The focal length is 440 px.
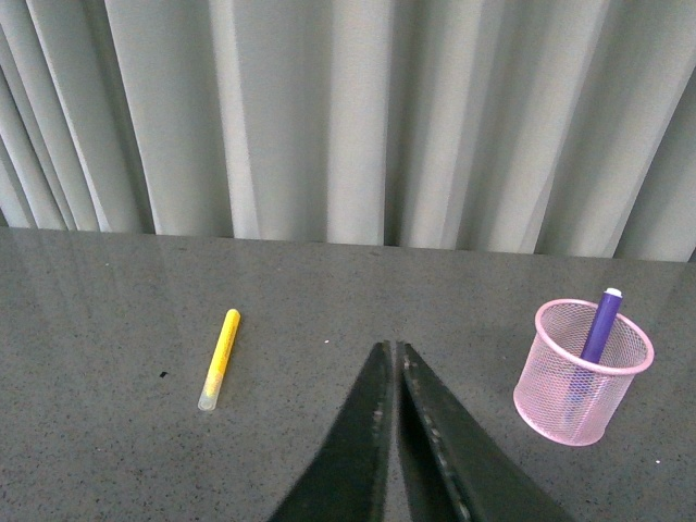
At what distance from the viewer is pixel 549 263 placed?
0.65 meters

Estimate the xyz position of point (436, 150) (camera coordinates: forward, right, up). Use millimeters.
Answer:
(588, 120, 158)

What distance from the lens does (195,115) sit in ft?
1.94

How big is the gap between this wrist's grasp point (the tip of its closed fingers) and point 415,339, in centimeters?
39.3

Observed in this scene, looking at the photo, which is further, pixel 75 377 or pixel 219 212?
pixel 219 212

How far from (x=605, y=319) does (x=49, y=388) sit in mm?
504

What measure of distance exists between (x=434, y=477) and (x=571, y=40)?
0.58 metres

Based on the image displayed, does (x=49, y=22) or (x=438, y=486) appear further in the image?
(x=49, y=22)

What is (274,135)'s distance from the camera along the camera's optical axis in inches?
22.92

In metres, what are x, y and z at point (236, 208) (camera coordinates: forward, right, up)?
(0.643, -0.165, 0.088)

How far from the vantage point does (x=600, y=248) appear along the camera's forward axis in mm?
666

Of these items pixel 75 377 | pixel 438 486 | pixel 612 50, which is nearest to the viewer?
pixel 438 486

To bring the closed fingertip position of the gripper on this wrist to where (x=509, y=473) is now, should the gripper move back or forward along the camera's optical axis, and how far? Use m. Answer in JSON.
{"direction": "back", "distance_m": 0.040}

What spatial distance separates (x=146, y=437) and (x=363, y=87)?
1.476 feet

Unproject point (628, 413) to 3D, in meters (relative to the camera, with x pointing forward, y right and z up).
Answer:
(0.406, 0.265, -0.138)

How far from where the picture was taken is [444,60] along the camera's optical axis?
1.741ft

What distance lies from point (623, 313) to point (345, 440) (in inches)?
23.47

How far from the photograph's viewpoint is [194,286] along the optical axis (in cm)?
55.4

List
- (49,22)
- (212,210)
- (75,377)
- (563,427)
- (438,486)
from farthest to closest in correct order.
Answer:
(212,210) > (49,22) > (75,377) > (563,427) > (438,486)

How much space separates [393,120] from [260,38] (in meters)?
0.19

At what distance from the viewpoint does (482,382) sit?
434 millimetres

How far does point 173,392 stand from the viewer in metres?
0.41

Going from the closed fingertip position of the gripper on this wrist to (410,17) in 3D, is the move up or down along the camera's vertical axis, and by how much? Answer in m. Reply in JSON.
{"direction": "up", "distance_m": 0.326}

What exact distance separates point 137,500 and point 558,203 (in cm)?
64.9

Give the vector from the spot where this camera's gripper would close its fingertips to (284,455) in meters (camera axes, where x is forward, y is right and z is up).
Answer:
(0.252, -0.061, -0.132)

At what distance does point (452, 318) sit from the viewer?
0.52 metres

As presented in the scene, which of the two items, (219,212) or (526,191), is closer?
(526,191)
